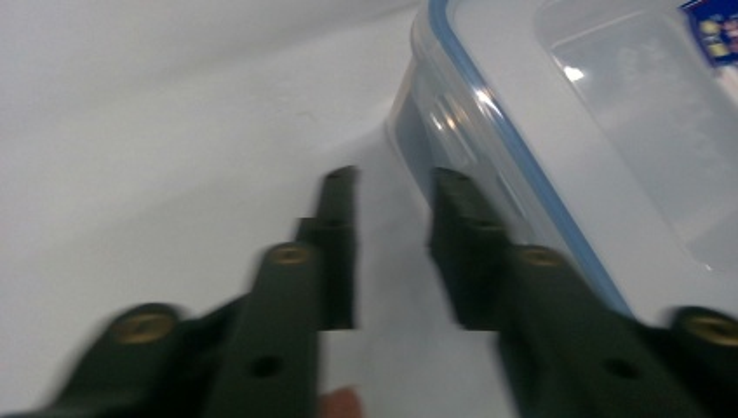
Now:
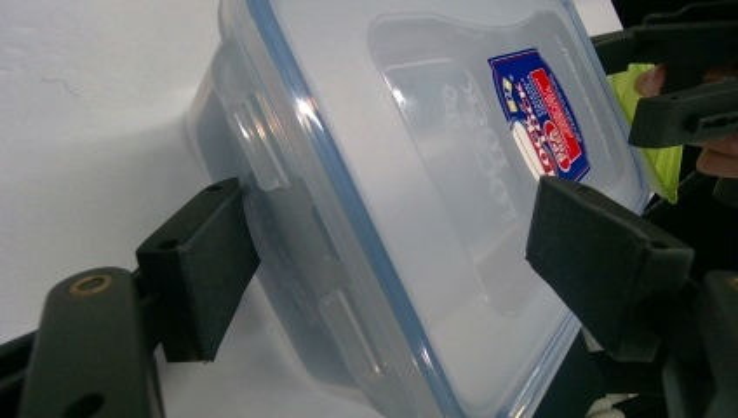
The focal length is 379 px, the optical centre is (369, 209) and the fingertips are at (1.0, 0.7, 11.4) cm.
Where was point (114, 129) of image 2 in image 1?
[340, 140]
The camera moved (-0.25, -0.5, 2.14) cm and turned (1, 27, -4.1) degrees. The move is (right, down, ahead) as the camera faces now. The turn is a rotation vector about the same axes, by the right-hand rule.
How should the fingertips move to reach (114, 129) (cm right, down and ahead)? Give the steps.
In image 1: (340, 140)
Lens distortion: small, but the parallax is too slight for a reliable depth
Depth ≈ 11.2 cm
Right of the camera = (x - centre x) × depth / focal length = (114 - 369) × 11.2 / 379 = -7.5 cm
Down from the camera = (y - centre y) × depth / focal length = (129 - 209) × 11.2 / 379 = -2.4 cm
From the fingertips = (right, down, depth) - fingertips = (-7.5, -2.4, 11.2) - (1.0, 0.7, 11.4) = (-8.5, -3.1, -0.2) cm
Would the fingertips close on that exact spot? no
